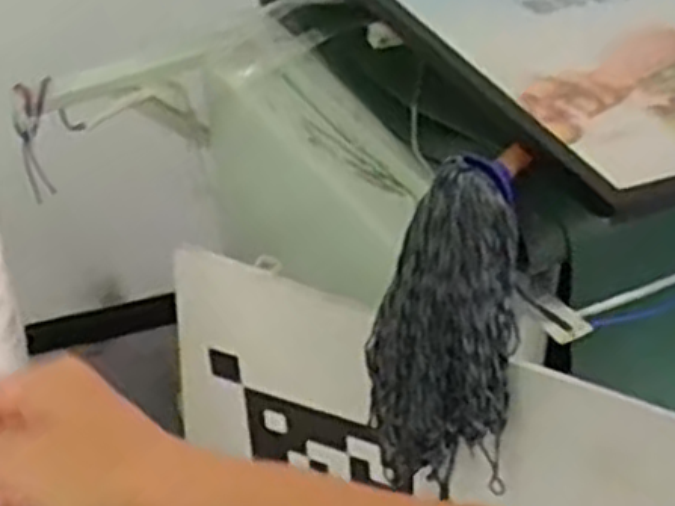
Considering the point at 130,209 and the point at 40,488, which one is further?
the point at 130,209

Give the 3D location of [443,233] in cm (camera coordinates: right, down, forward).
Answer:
(8.7, -1.6, 83.2)

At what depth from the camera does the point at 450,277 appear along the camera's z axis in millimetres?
838

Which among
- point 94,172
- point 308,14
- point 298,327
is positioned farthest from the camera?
point 94,172

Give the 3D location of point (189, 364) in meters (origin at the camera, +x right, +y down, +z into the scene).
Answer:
(-0.164, 0.123, 1.124)

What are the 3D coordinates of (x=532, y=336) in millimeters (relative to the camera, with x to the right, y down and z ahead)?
(179, 76, 930)

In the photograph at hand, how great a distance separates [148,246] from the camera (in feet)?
6.259

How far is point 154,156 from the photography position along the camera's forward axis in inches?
70.19

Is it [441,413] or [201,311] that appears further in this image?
[201,311]

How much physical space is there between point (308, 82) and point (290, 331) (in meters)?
0.329

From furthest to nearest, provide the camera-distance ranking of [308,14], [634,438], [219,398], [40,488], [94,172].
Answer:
[94,172]
[308,14]
[219,398]
[634,438]
[40,488]

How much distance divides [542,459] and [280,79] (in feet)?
1.816

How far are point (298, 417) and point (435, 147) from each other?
0.320 m

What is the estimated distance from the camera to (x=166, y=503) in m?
0.401

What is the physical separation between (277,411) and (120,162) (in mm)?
858

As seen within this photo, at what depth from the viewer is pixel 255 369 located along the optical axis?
1067 mm

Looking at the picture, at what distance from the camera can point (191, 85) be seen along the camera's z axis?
1281mm

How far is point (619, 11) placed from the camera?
3.709ft

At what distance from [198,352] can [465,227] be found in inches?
15.48

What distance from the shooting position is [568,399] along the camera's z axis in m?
0.887

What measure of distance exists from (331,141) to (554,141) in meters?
0.295

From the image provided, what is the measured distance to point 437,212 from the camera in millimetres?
835

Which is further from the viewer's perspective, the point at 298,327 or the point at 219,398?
the point at 219,398
